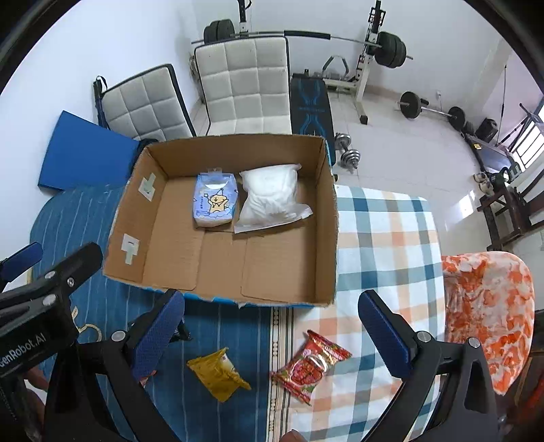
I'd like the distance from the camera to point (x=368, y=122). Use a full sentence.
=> In this image, the depth of point (x=368, y=122) is roughly 144.0 centimetres.
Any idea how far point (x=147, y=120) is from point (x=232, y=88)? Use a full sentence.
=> The distance separating point (x=147, y=120) and point (x=232, y=88) is roughly 39.8 centimetres.
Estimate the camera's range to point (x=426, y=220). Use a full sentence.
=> Along the camera's viewing axis, point (x=426, y=220) is 35.4 centimetres out.
